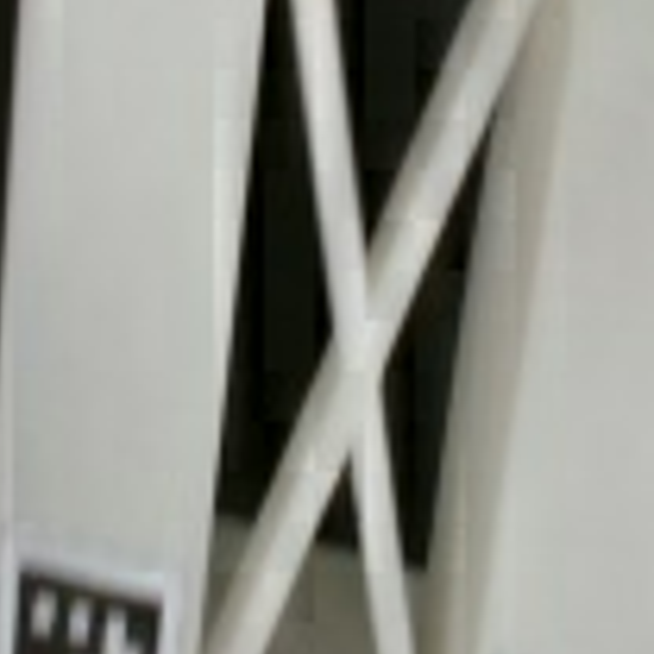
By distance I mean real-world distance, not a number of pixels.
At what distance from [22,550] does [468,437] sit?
0.222 ft

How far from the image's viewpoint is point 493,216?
0.155 m

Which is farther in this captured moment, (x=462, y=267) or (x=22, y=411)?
(x=462, y=267)

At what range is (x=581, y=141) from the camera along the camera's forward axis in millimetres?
137

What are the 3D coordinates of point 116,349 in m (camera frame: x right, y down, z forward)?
(-0.027, 0.002, 0.127)

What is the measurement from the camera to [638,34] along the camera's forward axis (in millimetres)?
137

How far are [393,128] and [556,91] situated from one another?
98 mm

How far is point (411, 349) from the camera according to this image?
9.56 inches

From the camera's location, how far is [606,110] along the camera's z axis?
13.7 centimetres

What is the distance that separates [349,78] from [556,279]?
102 mm

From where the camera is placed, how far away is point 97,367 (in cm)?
12.7

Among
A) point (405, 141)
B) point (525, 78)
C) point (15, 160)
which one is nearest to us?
point (15, 160)

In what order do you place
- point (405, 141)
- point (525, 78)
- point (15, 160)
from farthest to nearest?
1. point (405, 141)
2. point (525, 78)
3. point (15, 160)

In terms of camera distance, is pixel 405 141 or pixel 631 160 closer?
pixel 631 160

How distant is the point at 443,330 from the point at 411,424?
0.015 metres

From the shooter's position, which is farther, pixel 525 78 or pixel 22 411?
pixel 525 78

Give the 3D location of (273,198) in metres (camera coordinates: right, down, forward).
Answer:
(-0.013, -0.017, 0.234)

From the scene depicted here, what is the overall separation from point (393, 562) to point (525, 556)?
19 mm

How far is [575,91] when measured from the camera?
0.136 m

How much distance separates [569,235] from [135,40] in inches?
2.34

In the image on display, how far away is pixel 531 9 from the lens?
0.143m

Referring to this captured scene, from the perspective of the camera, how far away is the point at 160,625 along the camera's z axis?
0.436 feet

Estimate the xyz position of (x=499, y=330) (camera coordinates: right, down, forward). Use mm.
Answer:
(25, 0, 146)
